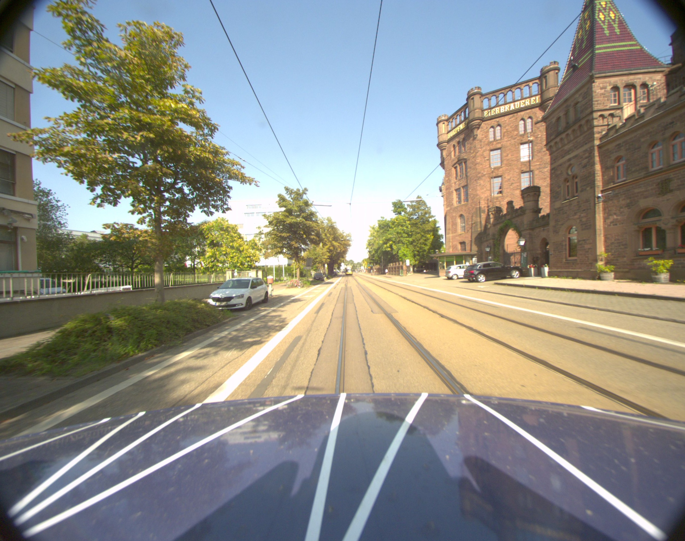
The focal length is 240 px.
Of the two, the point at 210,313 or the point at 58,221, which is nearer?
the point at 210,313

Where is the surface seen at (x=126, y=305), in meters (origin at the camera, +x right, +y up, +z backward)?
(-8.91, -1.32, -9.85)

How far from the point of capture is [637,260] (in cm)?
1224

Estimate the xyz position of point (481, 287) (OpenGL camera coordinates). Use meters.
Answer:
(9.96, -1.06, -17.39)

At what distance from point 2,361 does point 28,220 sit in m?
14.5

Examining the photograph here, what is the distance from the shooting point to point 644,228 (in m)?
12.0

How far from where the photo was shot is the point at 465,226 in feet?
107

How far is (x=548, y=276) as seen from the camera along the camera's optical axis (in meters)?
17.7

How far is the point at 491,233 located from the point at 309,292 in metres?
21.5

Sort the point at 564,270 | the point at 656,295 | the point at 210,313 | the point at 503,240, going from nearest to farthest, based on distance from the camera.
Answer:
the point at 210,313, the point at 656,295, the point at 564,270, the point at 503,240

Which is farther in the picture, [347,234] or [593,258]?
[347,234]

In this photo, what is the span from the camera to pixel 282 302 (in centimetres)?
1406

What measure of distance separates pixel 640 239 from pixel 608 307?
25.1ft

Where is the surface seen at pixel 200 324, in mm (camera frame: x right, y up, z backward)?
(-4188, -1495, -7054)

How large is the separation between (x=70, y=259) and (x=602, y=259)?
170 ft

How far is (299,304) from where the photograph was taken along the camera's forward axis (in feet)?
41.3

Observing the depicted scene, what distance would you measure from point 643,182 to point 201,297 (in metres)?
24.6

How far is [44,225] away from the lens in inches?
564

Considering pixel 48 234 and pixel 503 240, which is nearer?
pixel 503 240

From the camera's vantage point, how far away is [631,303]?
28.9 feet

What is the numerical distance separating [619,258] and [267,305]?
19440mm

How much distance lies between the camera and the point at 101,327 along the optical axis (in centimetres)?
496

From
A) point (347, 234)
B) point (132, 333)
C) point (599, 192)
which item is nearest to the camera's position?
point (132, 333)
